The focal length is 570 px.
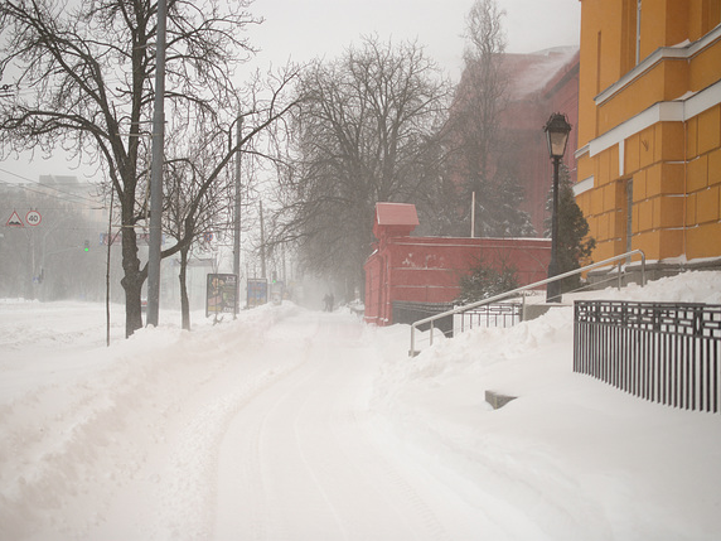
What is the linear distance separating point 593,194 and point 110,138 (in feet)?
43.3

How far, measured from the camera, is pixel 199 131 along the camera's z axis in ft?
57.5

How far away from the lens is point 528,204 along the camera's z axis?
163 feet

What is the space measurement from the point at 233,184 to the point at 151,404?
14.2 metres

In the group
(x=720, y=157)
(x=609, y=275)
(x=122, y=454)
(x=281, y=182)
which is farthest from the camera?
(x=281, y=182)

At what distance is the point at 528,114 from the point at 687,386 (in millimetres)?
46800

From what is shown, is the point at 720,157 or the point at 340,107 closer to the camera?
the point at 720,157

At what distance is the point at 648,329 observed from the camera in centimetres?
560

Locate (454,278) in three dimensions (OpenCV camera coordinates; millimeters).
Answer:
(3738, 298, 22783)

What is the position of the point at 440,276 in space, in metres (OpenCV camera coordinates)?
(3.22, 0.25, 23.02)

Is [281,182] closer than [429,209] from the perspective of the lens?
Yes

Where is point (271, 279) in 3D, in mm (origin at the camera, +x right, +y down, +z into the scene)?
(-10329, 1015, 65931)

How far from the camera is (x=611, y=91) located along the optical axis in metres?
13.9

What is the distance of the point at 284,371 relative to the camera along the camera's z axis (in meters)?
13.2

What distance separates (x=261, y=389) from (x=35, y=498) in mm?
6562

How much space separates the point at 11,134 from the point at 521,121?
42.0 m

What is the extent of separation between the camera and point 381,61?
112 ft

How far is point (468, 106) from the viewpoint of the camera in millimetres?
42229

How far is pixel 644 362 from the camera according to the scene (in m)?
5.60

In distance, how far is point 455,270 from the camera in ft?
71.3

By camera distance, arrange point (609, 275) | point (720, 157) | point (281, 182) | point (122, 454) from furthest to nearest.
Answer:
point (281, 182), point (609, 275), point (720, 157), point (122, 454)

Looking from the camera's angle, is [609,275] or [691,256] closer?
[691,256]

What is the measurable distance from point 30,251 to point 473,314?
59.4 metres
